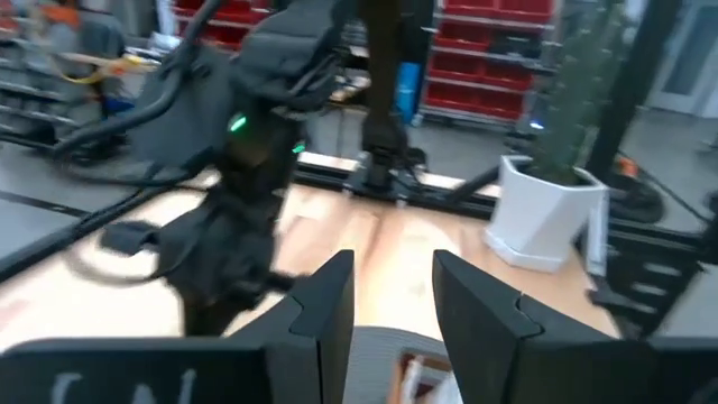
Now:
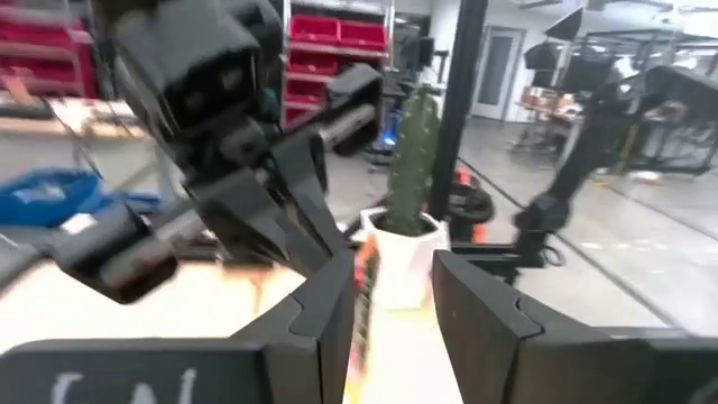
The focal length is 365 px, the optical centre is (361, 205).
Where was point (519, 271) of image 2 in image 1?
[703, 266]
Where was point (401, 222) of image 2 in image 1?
[548, 168]
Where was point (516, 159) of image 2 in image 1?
[707, 163]
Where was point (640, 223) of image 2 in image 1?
out of view
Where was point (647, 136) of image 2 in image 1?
out of view
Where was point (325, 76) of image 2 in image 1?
[476, 51]
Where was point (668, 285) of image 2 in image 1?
out of view
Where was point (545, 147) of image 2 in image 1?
out of view
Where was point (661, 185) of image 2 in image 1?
out of view
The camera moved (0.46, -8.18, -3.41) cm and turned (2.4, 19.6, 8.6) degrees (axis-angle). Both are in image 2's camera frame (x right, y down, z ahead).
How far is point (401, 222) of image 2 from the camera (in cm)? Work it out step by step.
Match in image 1: (548, 168)
Lens distortion: small
With the camera's turn undone = (548, 168) rotated by (-2.4, -19.6, -8.6) degrees = (404, 171)
Parallax in y = 171 − 222 = -51 px
Pixels from centre = 171 − 205 = -34 px
Depth = (focal length × move down − pixels from centre × move ahead) / parallax = (365 × (-8.18) − (-34) × (-3.41)) / (-51) = (-2985.7 − 115.94) / (-51) = -3101.64 / (-51) = 60.8 cm
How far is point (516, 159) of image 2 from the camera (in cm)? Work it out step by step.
Match in image 1: (707, 163)
Lens distortion: small
With the camera's turn undone = (707, 163) rotated by (-2.4, -19.6, -8.6) degrees = (515, 153)
Parallax in y = 153 − 159 = -6 px, too small to triangulate
Depth ≈ 513.9 cm
